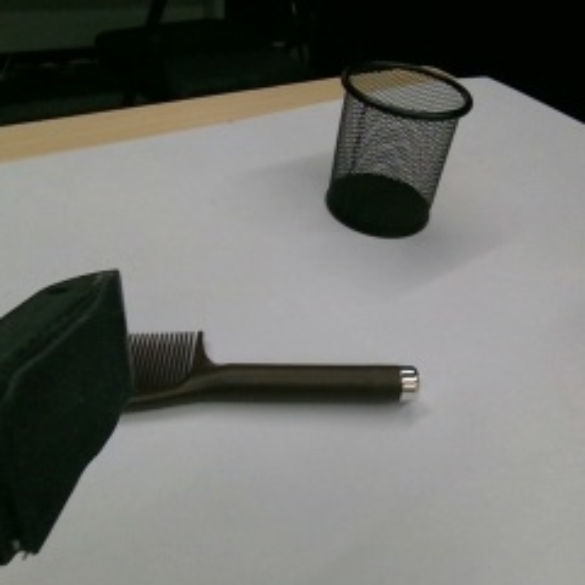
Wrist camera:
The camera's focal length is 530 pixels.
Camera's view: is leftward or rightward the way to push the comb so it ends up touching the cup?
rightward
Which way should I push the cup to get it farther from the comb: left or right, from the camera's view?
right
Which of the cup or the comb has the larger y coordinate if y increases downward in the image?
the comb
